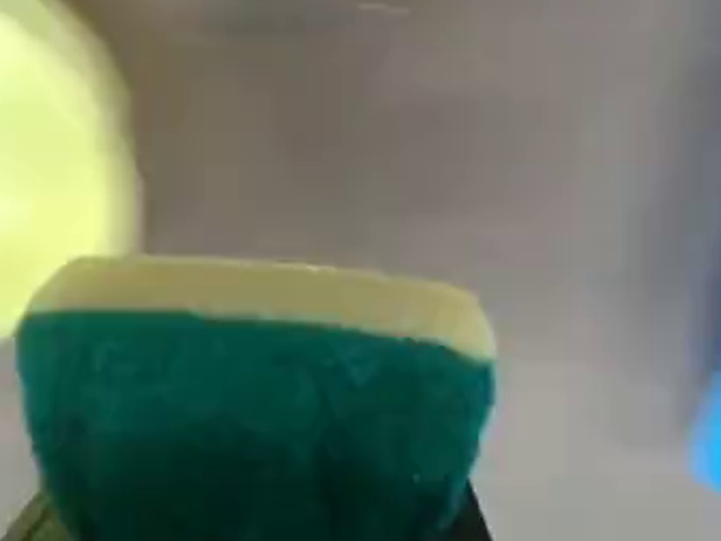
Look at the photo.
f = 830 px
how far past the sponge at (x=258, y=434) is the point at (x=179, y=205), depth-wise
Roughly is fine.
About 0.16 m further away.
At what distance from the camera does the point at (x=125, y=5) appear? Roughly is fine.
I'd say 0.22 m.
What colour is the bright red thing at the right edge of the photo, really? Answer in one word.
Blue
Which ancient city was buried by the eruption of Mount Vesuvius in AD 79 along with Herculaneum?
Pompeii was buried by that eruption along with Herculaneum.
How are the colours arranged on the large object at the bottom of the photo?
Pale band above dark green
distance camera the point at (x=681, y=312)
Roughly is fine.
Somewhere near 0.31 m.
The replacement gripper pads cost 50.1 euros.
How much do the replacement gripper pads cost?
The replacement gripper pads cost 50.1 euros.
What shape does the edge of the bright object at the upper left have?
Its visible edge is curved, like part of a circle.
